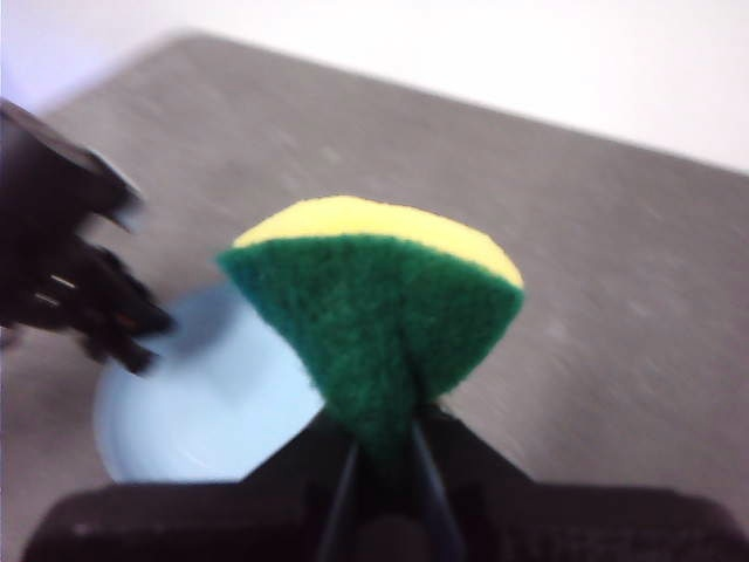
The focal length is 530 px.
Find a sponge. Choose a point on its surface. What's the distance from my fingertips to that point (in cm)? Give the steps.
Where the fingertips would meet: pixel (383, 381), depth ≈ 13.4 cm
Sponge: pixel (391, 297), depth ≈ 9.5 cm
Ahead = object depth - fingertip depth = 9.5 - 13.4 = -3.9 cm
Right of the fingertips ≈ 0.2 cm
Down from the fingertips ≈ -2.3 cm
Straight-line distance = √(ahead² + right² + down²) = √((-3.9)² + 0.2² + (-2.3)²) = 4.5 cm
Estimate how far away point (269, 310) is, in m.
0.10
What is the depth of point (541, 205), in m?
0.61
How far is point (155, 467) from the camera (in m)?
0.41
